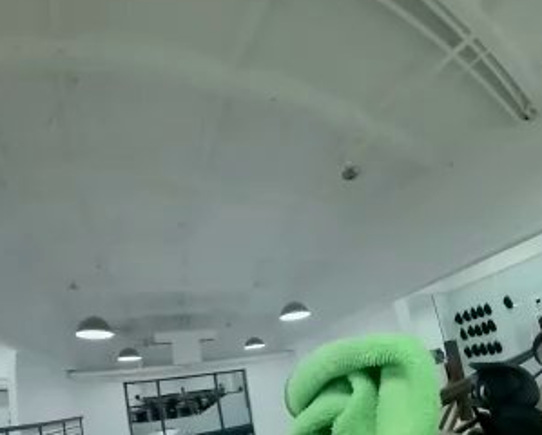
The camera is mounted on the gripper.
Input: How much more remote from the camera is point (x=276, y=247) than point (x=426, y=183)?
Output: 1.3 meters.
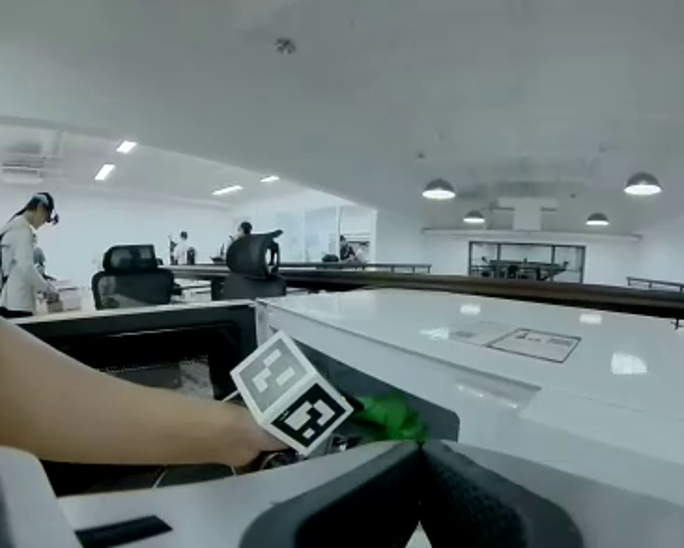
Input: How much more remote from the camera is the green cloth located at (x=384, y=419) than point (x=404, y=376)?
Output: 0.2 meters.
